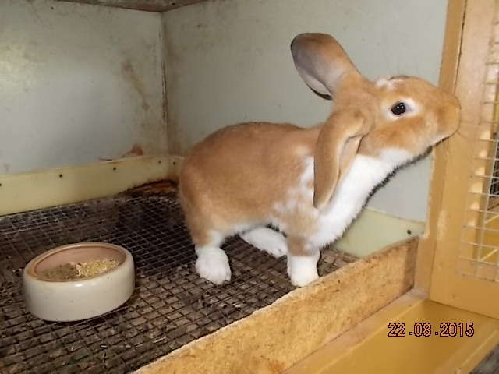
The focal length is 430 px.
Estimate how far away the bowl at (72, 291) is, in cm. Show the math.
Endpoints: (22, 281), (135, 281)
Actual size: about 13.2 cm
Apparent size = 135 - 22 = 113 px
Depth = focal length * actual size / apparent size = 430 * 13.2 / 113 = 50.2 cm
